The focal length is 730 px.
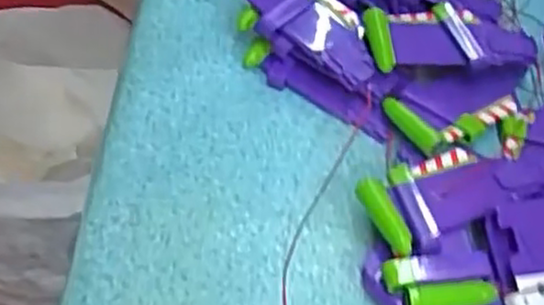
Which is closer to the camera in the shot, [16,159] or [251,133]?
[251,133]

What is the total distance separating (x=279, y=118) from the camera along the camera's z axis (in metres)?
0.376

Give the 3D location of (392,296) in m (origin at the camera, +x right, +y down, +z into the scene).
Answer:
(0.051, 0.061, 0.315)

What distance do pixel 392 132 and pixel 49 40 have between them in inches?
23.44

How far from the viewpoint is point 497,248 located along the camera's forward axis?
1.038 ft

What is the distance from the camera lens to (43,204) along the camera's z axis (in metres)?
0.707

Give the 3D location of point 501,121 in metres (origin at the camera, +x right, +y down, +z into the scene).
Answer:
(0.116, -0.016, 0.361)

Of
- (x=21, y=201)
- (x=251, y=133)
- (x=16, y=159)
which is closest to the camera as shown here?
(x=251, y=133)

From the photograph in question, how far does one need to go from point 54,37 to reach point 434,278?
0.658 m

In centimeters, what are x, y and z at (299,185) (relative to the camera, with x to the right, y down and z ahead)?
(1.4, 1.5, 35.7)

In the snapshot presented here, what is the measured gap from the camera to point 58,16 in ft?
2.755

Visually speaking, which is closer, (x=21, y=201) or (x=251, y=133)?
(x=251, y=133)

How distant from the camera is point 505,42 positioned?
0.371 meters

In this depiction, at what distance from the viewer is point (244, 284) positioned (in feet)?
1.090

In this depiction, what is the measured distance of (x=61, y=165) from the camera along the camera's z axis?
76.8 cm

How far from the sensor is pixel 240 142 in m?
0.369

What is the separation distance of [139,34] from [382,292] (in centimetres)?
19.2

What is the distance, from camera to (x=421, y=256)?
0.313 m

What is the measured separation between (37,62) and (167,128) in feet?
1.831

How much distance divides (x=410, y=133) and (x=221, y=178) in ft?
0.310

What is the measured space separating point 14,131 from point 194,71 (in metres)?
0.480

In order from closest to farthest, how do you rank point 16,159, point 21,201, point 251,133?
point 251,133
point 21,201
point 16,159
